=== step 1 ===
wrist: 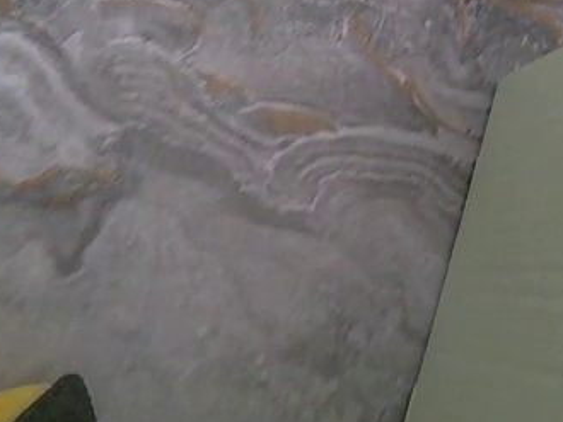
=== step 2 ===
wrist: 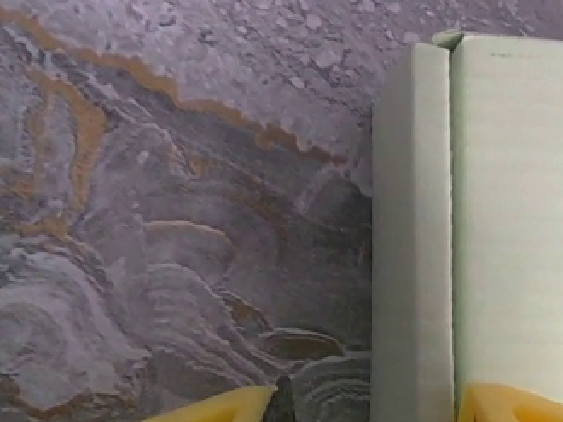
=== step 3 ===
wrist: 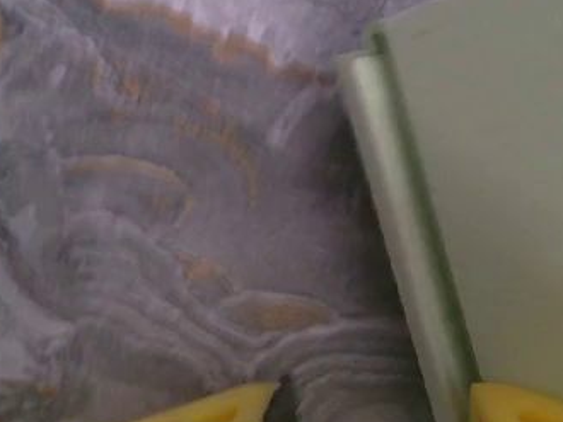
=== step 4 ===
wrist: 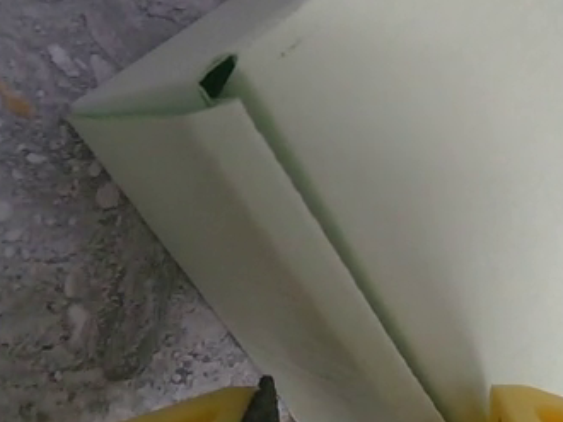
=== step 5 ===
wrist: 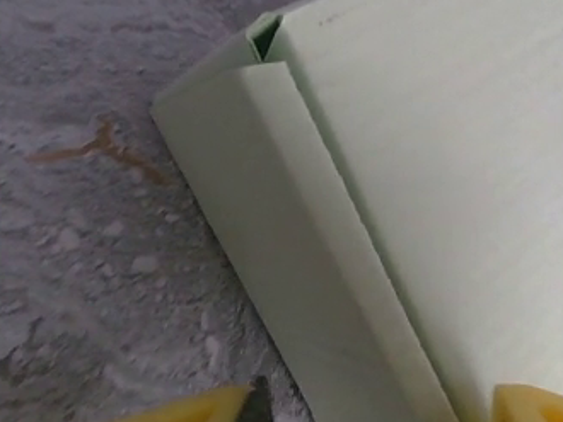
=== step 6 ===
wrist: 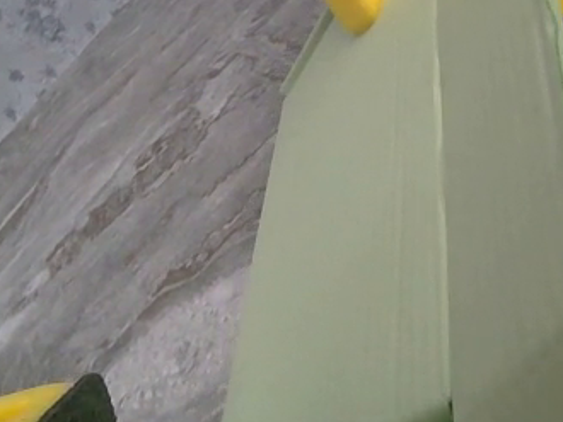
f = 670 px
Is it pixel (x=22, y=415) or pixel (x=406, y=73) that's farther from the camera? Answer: pixel (x=406, y=73)
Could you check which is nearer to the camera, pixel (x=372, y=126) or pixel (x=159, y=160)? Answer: pixel (x=372, y=126)
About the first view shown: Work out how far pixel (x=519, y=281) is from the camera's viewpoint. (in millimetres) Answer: 101 mm
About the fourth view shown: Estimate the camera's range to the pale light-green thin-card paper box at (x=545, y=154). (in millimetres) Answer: 96 mm
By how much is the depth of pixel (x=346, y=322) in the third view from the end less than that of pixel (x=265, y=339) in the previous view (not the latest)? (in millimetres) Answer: 46 mm
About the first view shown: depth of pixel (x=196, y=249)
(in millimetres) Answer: 110 mm
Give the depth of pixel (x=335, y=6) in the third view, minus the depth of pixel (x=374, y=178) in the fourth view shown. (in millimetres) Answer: 25 mm
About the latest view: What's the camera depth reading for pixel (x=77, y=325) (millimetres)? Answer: 324 mm
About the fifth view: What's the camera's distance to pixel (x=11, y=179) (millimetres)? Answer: 100 mm
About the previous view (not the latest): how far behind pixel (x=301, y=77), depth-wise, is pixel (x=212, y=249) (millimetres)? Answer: 33 mm
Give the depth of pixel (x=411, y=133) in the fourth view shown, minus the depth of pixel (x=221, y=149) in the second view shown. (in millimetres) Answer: -40 mm
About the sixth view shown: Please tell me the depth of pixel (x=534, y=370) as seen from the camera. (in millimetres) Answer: 64 mm
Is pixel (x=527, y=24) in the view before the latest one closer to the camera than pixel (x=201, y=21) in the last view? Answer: yes
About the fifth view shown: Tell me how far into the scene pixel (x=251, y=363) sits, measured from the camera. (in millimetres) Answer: 122 mm
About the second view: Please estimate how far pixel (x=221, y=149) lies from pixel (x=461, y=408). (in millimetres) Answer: 60 mm
